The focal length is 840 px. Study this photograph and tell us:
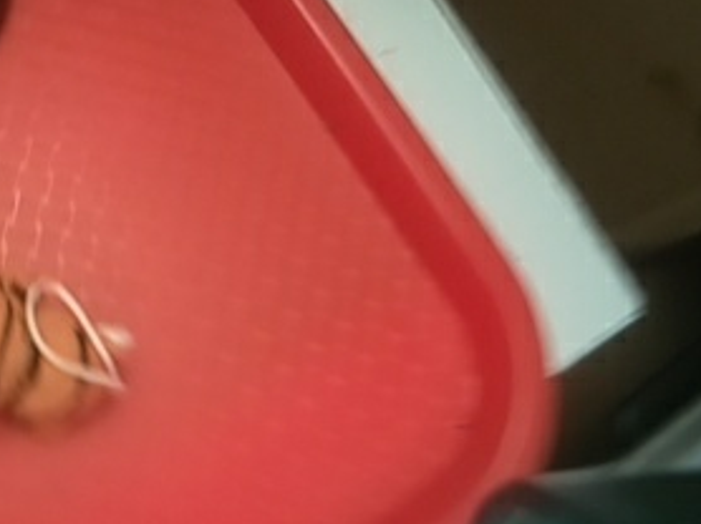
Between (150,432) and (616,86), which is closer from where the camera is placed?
(150,432)

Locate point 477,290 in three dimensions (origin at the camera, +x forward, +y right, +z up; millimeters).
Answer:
(260, 38, -9)

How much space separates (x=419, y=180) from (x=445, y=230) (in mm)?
17

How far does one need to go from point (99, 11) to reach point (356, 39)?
0.256 ft

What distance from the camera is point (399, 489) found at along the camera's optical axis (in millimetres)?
246

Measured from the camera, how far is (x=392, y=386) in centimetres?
25.3

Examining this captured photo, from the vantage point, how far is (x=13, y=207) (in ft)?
0.741

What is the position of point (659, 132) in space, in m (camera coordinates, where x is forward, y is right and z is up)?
(0.325, 0.110, 0.046)

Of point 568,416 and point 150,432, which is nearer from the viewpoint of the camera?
point 150,432

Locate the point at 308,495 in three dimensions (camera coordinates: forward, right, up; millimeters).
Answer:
(237, -11, -66)

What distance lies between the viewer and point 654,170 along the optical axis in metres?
0.333

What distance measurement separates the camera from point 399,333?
257 millimetres

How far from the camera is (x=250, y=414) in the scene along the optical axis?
236mm

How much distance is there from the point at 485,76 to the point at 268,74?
0.261 feet

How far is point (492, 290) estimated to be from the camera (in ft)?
0.848

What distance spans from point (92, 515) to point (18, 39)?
0.462 feet

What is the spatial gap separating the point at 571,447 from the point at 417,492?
58 millimetres

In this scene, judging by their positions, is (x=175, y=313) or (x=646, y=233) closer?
(x=175, y=313)

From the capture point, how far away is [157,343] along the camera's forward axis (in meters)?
0.231

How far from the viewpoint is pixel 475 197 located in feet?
0.929

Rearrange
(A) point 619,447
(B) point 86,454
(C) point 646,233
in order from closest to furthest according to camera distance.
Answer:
(B) point 86,454 → (A) point 619,447 → (C) point 646,233

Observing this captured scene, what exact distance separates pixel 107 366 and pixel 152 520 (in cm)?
4.9

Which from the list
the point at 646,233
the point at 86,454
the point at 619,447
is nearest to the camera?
the point at 86,454
